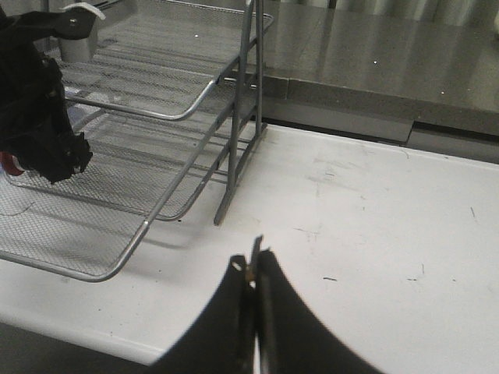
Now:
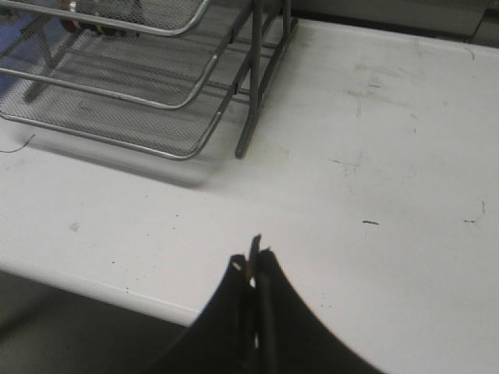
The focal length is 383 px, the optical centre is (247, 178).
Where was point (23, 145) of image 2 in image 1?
[23, 210]
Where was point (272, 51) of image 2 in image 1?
[246, 144]
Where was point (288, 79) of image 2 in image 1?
[259, 167]
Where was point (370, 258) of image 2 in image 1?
[330, 308]
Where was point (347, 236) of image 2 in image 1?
[310, 290]
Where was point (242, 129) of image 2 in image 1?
[220, 202]
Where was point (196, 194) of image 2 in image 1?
[178, 253]
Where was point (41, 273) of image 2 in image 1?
[31, 318]
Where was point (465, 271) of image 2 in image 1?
[410, 319]
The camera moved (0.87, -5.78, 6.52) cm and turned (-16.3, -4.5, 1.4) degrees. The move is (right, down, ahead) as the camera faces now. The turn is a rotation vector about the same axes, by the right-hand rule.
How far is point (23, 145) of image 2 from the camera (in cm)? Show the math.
Match in image 1: (23, 210)
Lens distortion: small
Corrected for the turn = (23, 210) rotated by (16.3, 4.5, -1.4) degrees = (58, 106)
Disparity in y = 106 - 145 = -39 px
Pixels from centre = 106 - 178 = -72 px
Depth = (focal length · move down - pixels from centre · move ahead) / disparity = (383 · (-5.78) - (-72) · 6.52) / (-39) = (-2213.74 - (-469.44)) / (-39) = -1744.3 / (-39) = 44.7 cm
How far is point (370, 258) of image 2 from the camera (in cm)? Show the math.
Match in image 1: (330, 308)
Lens distortion: small
Corrected for the turn = (330, 308) rotated by (16.3, 4.5, -1.4) degrees = (359, 193)
Disparity in y = 193 - 258 = -65 px
Pixels from centre = 193 - 178 = 15 px
Depth = (focal length · move down - pixels from centre · move ahead) / disparity = (383 · (-5.78) - 15 · 6.52) / (-65) = (-2213.74 - 97.8) / (-65) = -2311.54 / (-65) = 35.6 cm
